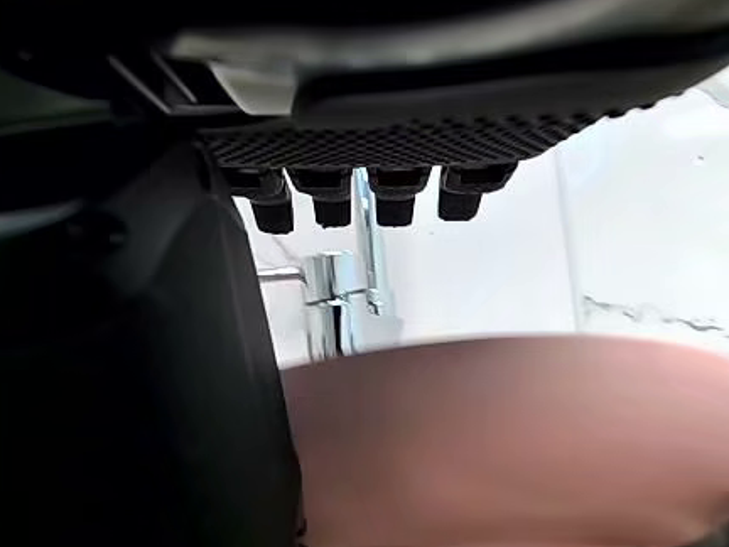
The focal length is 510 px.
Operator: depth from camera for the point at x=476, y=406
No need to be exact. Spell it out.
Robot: thirteen centimetres
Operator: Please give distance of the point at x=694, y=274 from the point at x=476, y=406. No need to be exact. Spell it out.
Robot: twenty-eight centimetres
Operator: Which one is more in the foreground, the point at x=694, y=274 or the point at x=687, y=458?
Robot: the point at x=687, y=458
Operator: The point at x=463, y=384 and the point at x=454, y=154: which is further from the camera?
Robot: the point at x=463, y=384
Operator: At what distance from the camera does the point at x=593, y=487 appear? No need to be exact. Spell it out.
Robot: thirteen centimetres
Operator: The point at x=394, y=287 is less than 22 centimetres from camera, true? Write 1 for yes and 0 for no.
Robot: 0
